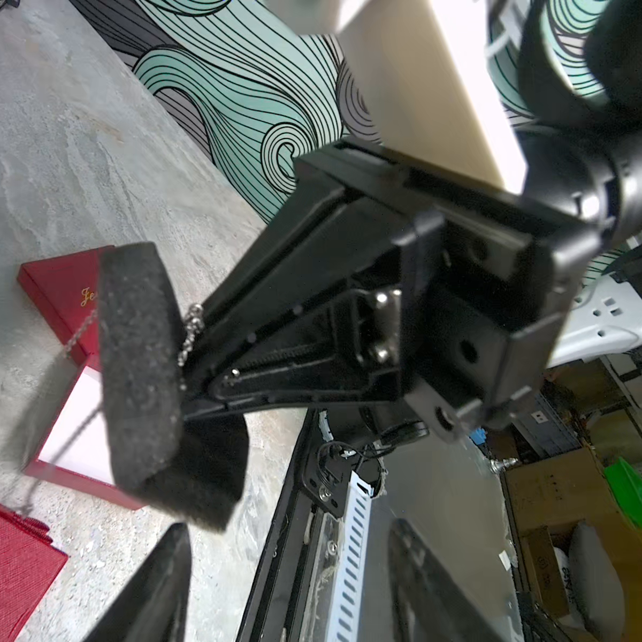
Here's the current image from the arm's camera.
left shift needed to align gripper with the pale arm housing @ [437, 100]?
no

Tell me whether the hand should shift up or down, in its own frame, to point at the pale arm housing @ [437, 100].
up

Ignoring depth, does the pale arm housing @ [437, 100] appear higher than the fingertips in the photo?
yes

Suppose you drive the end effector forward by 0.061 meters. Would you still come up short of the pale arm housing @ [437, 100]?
no

